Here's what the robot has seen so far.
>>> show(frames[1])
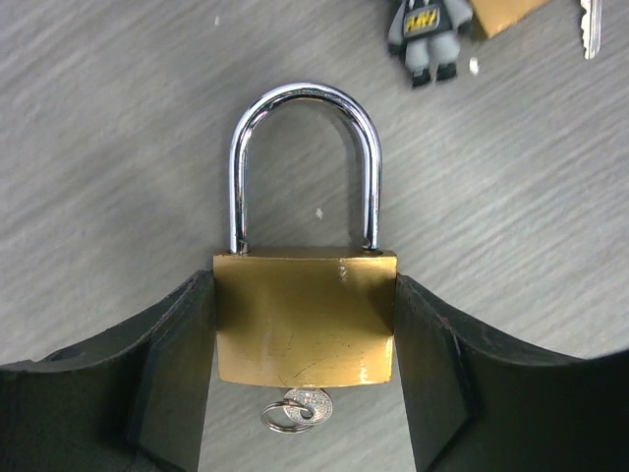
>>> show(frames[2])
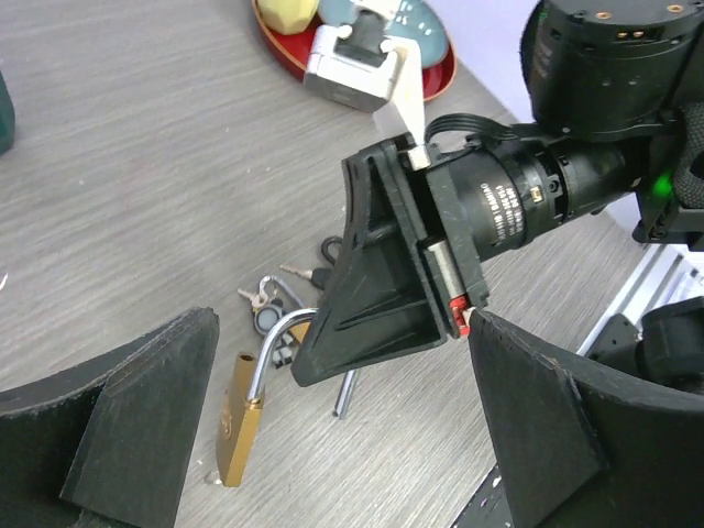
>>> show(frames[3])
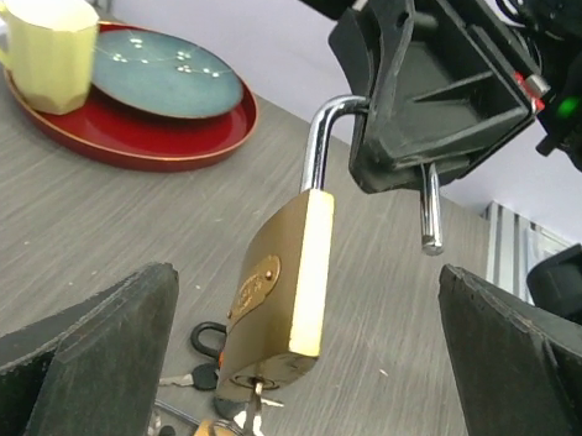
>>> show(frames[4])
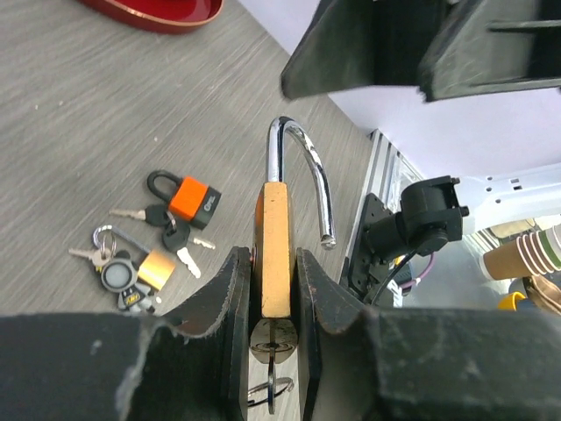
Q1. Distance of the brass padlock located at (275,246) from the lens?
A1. 11.1 cm

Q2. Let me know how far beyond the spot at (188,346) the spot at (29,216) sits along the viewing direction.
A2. 21.8 cm

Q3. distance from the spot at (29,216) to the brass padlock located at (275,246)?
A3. 24.8 cm

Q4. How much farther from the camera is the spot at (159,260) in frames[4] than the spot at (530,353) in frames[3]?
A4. 21.7 cm

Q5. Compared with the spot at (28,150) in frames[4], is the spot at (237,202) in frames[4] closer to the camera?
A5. No

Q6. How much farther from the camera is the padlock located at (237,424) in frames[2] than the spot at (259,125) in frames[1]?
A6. 9.0 cm

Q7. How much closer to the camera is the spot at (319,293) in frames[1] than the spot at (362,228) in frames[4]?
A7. 40.0 cm

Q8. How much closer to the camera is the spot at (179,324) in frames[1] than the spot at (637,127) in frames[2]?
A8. 8.5 cm

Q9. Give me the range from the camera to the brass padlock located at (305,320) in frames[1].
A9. 13.8 cm

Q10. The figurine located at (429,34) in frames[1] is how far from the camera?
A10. 12.5 cm

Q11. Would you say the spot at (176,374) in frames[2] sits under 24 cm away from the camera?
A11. Yes

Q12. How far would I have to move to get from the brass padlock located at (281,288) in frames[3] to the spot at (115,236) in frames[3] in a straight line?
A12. 37.5 cm

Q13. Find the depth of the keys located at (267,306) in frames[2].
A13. 37.1 cm

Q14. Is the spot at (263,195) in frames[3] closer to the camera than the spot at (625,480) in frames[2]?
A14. No

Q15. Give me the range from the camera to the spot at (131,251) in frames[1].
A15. 14.8 cm

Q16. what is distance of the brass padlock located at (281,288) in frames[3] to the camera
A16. 13.1 cm

